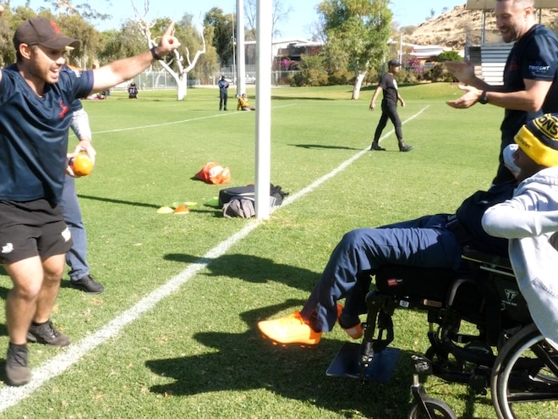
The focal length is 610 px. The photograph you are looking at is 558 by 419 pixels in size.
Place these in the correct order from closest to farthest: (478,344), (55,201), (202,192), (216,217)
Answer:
(478,344) < (55,201) < (216,217) < (202,192)

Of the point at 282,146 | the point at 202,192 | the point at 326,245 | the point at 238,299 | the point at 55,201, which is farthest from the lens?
the point at 282,146

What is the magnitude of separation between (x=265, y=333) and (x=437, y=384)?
3.39ft

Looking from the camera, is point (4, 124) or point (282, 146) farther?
point (282, 146)

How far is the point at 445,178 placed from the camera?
9899mm

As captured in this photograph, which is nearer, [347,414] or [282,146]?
[347,414]

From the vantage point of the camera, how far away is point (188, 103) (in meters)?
38.4

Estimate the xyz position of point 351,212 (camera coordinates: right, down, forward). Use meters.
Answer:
(0.88, 0.04, 7.42)

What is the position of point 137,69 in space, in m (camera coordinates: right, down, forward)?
(-0.94, -0.93, 4.13)

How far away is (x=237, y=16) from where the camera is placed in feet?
108

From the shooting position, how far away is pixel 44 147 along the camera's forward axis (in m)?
3.58

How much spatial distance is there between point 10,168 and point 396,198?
5.67 meters

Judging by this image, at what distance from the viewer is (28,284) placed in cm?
352

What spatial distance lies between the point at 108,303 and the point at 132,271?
0.73 m

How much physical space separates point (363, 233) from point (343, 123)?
19.0 metres

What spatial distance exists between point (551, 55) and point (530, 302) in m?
2.05

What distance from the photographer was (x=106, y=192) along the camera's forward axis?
9100 millimetres

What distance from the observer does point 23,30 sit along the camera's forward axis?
11.2 feet

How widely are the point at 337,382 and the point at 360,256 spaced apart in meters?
0.86

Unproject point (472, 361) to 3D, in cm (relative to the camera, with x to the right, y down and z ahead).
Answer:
(94, 74, 294)

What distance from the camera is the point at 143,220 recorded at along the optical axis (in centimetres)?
728

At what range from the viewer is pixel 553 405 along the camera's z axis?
321 centimetres

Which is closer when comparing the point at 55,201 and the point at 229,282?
the point at 55,201
